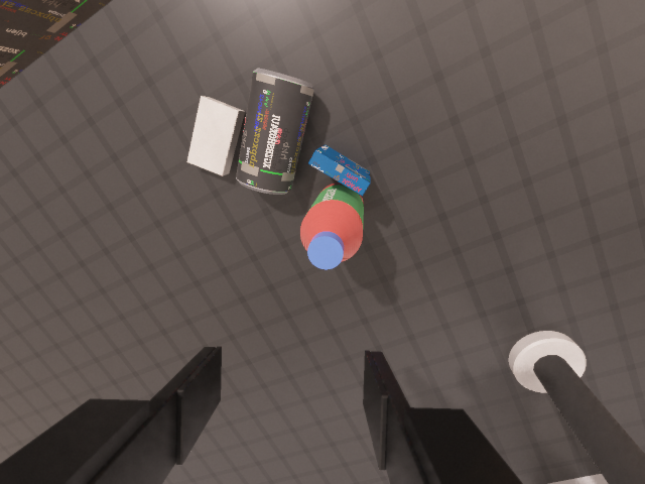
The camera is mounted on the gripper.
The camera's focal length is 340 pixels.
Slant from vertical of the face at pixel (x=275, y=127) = 75°
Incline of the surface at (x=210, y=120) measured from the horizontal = 0°
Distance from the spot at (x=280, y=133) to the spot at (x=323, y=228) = 122 mm
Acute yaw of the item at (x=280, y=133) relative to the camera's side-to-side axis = 75°
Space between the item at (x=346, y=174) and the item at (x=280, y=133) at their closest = 19 mm
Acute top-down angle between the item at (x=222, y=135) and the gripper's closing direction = 71°
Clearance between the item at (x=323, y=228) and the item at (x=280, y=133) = 31 mm
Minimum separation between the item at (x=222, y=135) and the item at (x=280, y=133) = 16 mm
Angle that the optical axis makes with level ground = 69°
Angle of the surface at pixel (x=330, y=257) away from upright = 90°
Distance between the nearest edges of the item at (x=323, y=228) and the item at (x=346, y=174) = 11 mm
